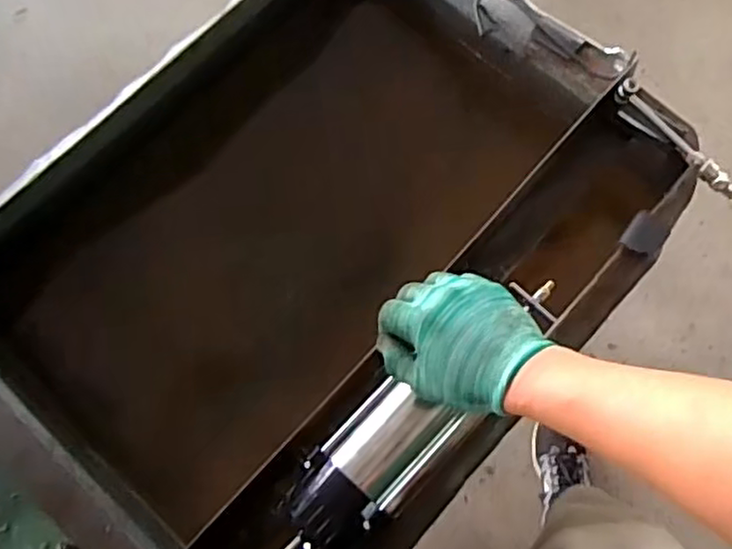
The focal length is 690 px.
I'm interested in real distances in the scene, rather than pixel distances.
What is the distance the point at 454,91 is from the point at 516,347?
60.5 cm

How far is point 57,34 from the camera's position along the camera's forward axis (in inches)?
70.58

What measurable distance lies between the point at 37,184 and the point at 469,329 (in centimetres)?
57.1

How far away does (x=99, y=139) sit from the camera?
2.833ft

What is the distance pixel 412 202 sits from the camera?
1046 millimetres

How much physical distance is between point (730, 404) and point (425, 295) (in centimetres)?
24.0

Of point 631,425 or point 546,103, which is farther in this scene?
point 546,103

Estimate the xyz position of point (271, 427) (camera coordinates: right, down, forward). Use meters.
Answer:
(-0.118, 0.200, 0.903)

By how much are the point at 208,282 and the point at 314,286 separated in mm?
146

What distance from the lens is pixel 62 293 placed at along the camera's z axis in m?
0.866

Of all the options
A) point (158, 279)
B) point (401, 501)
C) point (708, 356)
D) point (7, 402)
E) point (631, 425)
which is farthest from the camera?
point (708, 356)

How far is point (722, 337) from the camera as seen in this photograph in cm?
141.9

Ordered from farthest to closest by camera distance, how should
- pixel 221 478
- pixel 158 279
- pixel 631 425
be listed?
1. pixel 158 279
2. pixel 221 478
3. pixel 631 425

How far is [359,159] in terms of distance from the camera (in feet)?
3.344

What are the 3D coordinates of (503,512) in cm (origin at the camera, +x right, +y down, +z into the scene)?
(28.2, 48.0, 135.8)

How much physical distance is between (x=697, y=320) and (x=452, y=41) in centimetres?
84.8

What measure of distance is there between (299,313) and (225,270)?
0.117 metres

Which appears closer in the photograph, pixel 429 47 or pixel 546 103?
pixel 546 103

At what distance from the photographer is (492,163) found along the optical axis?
1041 millimetres

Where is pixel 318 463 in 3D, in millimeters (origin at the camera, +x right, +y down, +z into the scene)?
(-39, 167, 611)

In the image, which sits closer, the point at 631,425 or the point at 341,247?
the point at 631,425

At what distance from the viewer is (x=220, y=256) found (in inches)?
38.14

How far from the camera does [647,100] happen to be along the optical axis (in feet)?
2.486
